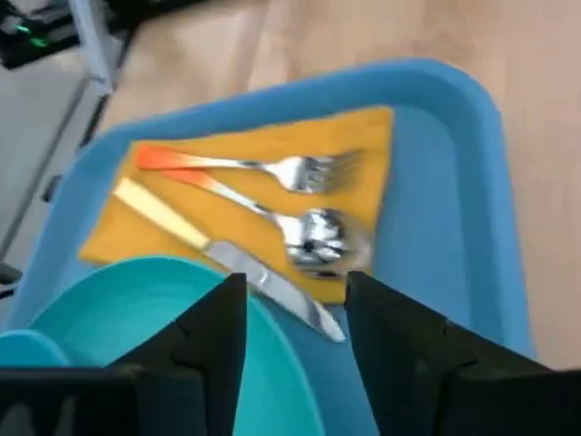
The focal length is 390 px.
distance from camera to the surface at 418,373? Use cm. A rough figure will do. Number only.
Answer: 7
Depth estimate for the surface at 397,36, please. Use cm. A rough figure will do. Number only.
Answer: 30
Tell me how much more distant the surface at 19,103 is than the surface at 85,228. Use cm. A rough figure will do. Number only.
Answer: 215
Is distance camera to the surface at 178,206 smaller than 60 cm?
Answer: Yep.
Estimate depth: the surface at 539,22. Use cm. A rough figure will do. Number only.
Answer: 26
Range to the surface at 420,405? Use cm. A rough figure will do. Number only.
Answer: 7
